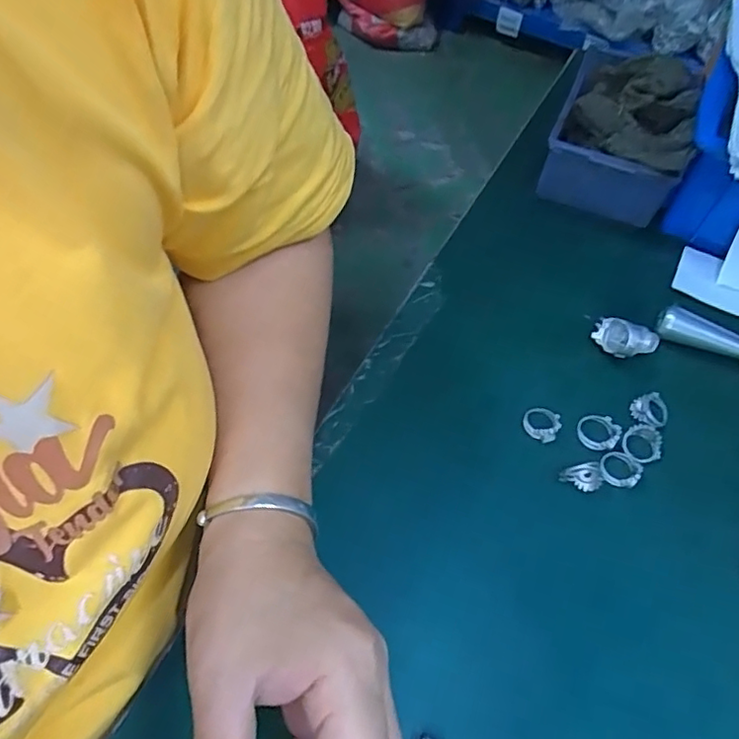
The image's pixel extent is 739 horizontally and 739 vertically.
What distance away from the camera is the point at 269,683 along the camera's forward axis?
19.2 centimetres

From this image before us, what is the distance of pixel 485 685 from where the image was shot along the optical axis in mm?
276

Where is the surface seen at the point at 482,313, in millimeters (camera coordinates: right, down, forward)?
(78, -39, 393)

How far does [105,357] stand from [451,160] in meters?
1.577

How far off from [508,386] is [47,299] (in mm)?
273

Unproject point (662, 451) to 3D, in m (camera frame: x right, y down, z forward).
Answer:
(0.172, 0.048, 0.335)

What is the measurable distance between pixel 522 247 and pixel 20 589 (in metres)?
0.364

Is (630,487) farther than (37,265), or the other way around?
(630,487)

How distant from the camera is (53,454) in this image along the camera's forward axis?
0.161 m

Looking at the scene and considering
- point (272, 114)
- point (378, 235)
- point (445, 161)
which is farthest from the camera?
point (445, 161)

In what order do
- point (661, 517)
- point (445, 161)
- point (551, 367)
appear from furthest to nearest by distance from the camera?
point (445, 161) > point (551, 367) > point (661, 517)

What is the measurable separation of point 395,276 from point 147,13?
1174 mm

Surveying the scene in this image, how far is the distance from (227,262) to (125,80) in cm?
10.9

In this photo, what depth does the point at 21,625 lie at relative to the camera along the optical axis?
0.611 ft

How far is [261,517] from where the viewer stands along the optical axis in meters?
0.229

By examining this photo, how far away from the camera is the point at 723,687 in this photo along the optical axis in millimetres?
279

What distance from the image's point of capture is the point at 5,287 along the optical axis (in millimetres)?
140

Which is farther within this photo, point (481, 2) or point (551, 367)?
point (481, 2)

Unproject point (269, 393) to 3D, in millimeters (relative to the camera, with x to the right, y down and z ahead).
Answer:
(-46, 11, 263)

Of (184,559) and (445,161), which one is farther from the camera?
(445,161)

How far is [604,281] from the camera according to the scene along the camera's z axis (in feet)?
1.331

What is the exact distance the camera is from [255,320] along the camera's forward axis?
0.894 feet

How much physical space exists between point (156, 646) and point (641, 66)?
0.510 metres
